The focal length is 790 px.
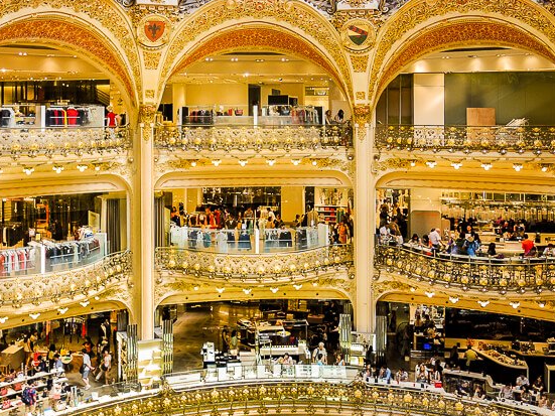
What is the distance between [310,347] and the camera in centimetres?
3336

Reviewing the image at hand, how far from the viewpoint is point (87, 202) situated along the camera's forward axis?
3352 centimetres

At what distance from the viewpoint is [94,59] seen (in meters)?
29.5

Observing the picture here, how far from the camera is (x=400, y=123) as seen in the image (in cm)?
3513

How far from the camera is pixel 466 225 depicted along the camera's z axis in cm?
3500

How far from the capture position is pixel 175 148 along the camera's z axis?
30271 millimetres

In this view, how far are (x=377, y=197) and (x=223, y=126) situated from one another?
8465 millimetres

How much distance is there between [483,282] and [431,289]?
2026 millimetres

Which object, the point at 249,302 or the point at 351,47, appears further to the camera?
the point at 249,302

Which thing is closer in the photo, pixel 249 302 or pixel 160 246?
pixel 160 246

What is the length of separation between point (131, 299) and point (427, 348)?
12.4 meters

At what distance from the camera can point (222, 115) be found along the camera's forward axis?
30.8 metres

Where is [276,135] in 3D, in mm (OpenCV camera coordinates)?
(-42, -2814, 30654)

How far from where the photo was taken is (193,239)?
30.6 metres

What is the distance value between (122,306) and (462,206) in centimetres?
1599

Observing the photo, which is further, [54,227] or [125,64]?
[54,227]

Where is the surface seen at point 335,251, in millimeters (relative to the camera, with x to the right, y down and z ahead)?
(2313, 1717, 31675)

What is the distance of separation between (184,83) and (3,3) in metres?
13.5

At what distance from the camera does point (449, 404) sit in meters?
28.0

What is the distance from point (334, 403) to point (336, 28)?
13968 millimetres

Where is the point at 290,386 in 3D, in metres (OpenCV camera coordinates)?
(0.47, 6.54, 29.32)
